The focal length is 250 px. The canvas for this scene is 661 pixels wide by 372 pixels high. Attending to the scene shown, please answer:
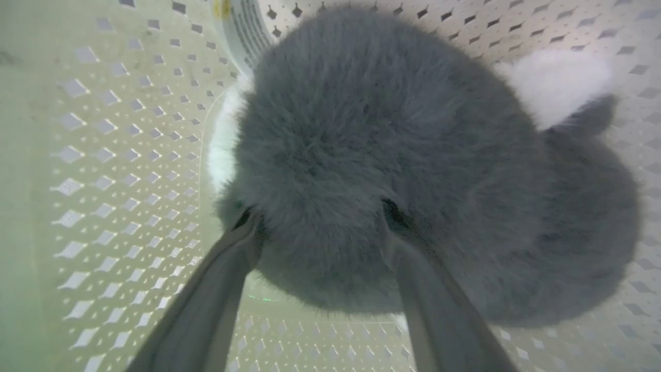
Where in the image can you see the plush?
[387,155]

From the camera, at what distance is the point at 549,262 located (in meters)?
0.102

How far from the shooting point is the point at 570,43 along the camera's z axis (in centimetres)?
12.2

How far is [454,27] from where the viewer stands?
13.4 cm
